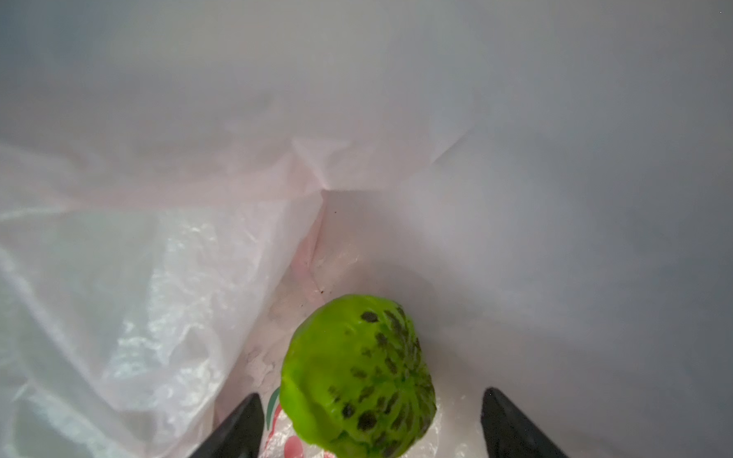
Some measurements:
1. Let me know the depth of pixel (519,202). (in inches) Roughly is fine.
I'd estimate 7 inches.
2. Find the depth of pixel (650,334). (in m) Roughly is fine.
The depth is 0.13 metres.
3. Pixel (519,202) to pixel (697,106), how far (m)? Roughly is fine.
roughly 0.10 metres
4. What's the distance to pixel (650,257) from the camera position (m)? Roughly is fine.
Approximately 0.14 metres.
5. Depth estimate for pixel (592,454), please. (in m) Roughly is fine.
0.13 metres.
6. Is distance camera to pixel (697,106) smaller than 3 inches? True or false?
false
